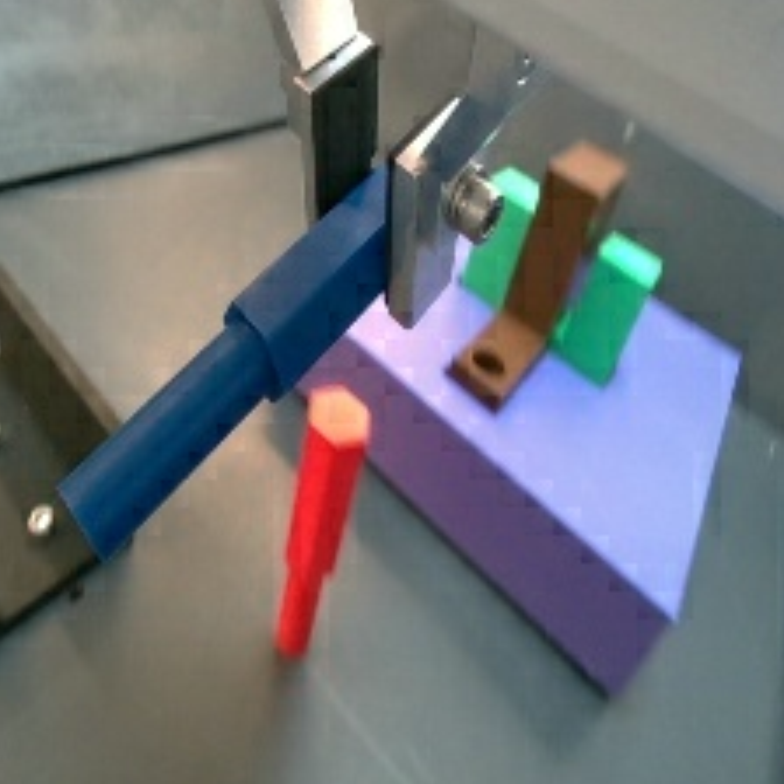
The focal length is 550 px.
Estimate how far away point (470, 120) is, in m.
0.121
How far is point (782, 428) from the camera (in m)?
0.430
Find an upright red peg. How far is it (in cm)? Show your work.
Location: (316, 523)
Edge pixels: (301, 655), (344, 386)
Apparent span = √((344 - 301)² + (655 - 386)²) = 272 px
Physical span ≈ 10.3 cm
Distance = focal length × physical span / apparent span = 550 × 10.3 / 272 = 20.8 cm
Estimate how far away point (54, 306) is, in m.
0.341
